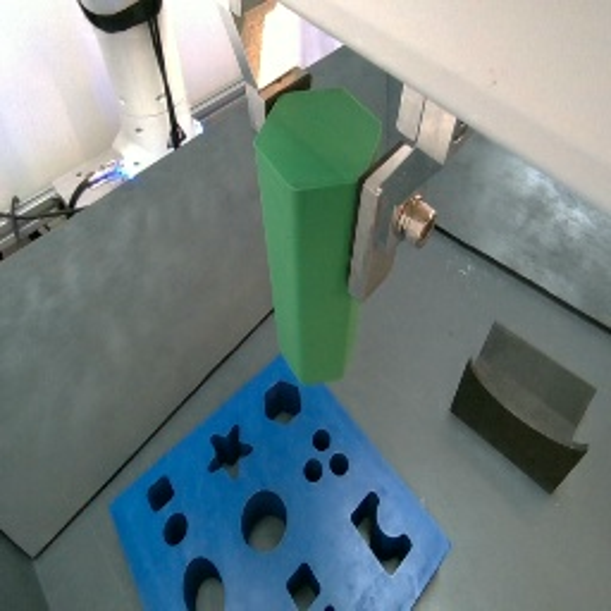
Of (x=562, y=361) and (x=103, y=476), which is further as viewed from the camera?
(x=562, y=361)

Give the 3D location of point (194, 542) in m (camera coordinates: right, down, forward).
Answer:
(-0.094, 0.160, 0.338)

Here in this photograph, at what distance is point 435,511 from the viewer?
1.292 feet

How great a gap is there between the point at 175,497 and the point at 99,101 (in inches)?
27.43

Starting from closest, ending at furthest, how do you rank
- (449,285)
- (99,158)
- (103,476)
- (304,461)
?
(304,461), (103,476), (449,285), (99,158)

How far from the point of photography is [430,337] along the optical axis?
20.34 inches

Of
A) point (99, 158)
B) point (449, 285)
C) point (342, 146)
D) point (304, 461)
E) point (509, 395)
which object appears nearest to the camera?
point (342, 146)

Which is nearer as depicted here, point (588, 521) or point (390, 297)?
point (588, 521)

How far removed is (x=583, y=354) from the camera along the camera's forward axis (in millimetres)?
492

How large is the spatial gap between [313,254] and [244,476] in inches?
11.26

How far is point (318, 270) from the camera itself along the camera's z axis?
0.132 m

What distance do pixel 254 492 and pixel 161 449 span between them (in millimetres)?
145

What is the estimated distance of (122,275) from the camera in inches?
17.00

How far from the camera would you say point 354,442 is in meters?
0.383

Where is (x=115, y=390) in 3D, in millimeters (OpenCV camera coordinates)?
(-208, 70, 423)

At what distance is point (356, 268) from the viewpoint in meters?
0.128

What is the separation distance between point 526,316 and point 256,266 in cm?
38.9

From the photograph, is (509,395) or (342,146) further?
(509,395)

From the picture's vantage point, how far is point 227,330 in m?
0.506

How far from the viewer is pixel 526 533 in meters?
0.379

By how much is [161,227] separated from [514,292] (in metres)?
0.505

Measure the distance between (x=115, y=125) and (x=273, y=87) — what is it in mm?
837

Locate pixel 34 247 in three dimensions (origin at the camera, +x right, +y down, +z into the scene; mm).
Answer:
(-269, -47, 378)
